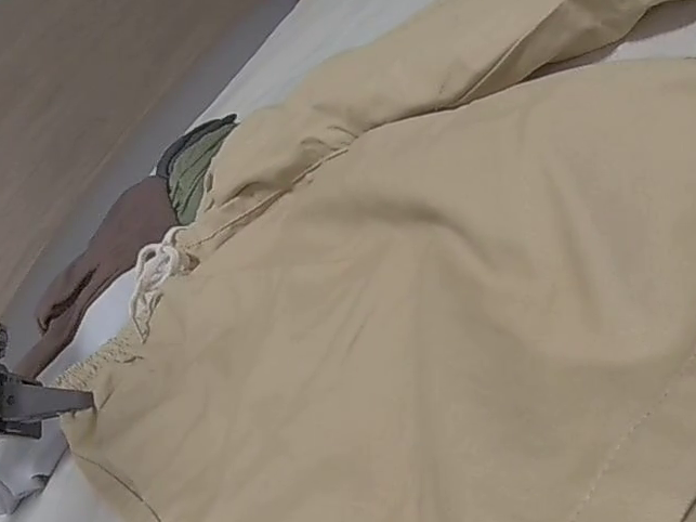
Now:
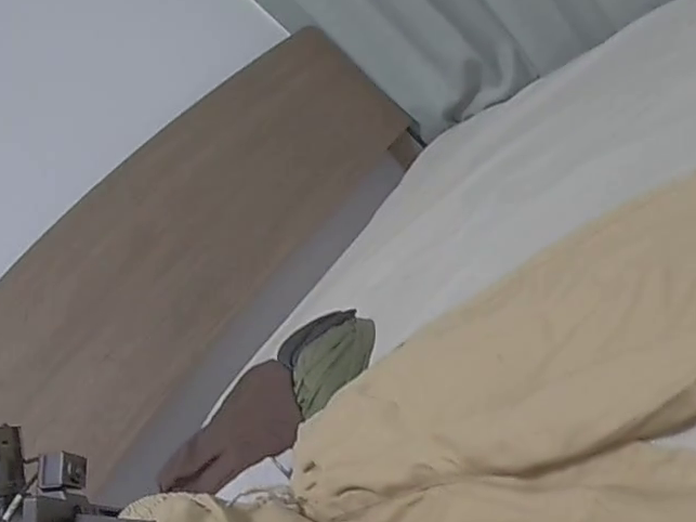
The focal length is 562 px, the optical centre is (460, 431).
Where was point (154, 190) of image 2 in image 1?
[26, 28]
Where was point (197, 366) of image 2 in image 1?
[79, 209]
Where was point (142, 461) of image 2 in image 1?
[23, 308]
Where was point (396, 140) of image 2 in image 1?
out of view
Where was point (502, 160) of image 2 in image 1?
out of view
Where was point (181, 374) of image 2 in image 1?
[62, 218]
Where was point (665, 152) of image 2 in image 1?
out of view
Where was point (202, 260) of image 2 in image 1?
[80, 97]
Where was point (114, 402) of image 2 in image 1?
out of view
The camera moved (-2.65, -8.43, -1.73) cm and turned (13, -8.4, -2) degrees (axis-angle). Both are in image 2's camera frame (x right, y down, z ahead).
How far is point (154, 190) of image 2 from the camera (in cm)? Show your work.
Same point in image 1: (26, 28)
Lens distortion: too large to triangulate
Depth by eye ≈ 103.1 cm
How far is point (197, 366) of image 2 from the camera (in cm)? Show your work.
Same point in image 1: (79, 209)
Lens distortion: too large to triangulate
Depth by eye ≈ 106.9 cm
